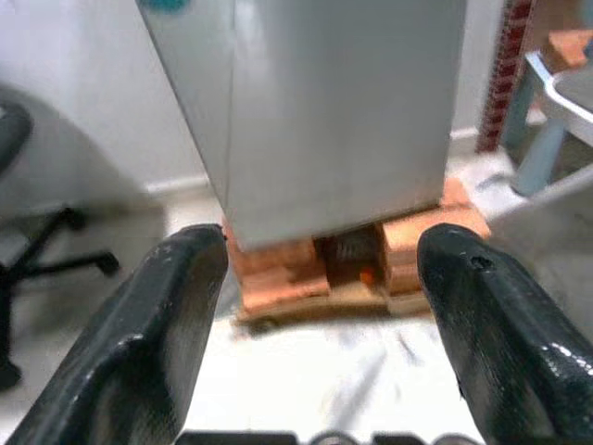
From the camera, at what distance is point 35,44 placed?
36.67 inches

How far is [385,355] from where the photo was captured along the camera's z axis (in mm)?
823

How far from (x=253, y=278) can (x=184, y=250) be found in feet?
2.857

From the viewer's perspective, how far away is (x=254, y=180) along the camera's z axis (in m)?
0.687

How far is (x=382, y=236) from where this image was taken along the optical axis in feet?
2.727

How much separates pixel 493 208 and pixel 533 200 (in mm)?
272

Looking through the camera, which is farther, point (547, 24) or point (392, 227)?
point (547, 24)

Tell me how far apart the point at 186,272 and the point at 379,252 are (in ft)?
2.821

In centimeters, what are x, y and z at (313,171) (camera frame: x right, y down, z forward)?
(2.6, -9.5, 70.0)

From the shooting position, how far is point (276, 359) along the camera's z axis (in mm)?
852

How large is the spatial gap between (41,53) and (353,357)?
1069 mm

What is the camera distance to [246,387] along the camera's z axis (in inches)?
32.23

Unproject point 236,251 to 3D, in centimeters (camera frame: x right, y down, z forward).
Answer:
(-14.9, 7.0, 89.4)

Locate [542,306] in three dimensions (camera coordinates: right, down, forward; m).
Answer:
(0.040, 0.014, 0.062)

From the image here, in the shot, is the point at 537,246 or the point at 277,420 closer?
the point at 277,420

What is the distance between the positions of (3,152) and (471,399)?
1.044m

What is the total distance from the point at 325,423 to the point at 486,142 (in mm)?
955

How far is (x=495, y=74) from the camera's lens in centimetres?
104.3

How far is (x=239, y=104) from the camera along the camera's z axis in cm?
58.3

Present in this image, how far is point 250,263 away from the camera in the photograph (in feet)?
3.028

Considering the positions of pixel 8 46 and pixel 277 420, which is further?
pixel 8 46
